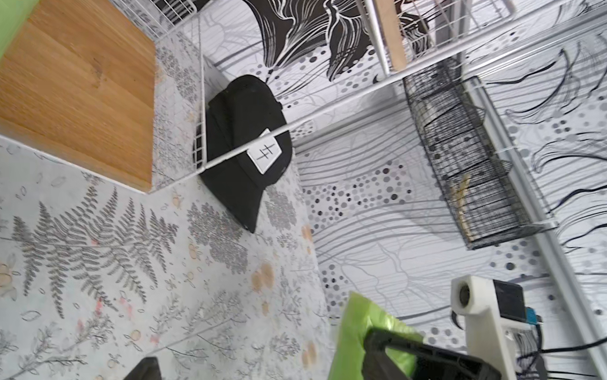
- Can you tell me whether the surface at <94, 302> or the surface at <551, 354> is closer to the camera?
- the surface at <94, 302>
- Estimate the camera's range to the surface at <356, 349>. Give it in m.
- 0.258 meters
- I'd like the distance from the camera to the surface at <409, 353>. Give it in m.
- 0.253 meters
